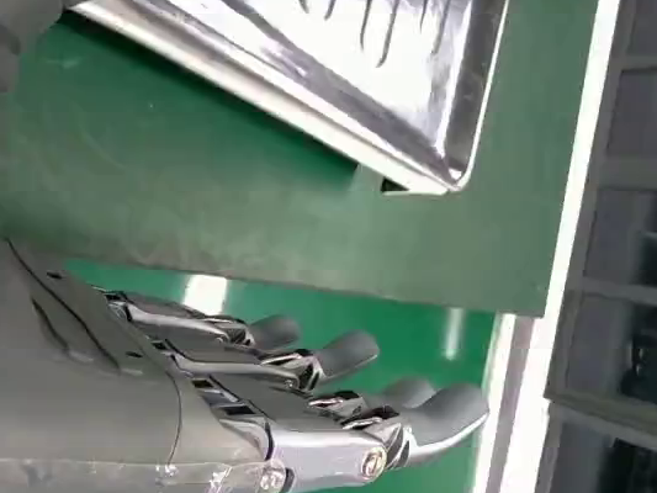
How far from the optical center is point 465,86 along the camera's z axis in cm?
31.4

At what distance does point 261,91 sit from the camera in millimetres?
215

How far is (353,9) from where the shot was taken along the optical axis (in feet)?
0.810

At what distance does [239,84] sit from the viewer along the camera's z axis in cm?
21.1

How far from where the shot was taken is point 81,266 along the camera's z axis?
252mm

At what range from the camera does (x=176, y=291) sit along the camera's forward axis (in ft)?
0.975

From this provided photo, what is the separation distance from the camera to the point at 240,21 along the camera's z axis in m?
0.198

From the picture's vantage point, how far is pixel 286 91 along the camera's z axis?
21.4 centimetres
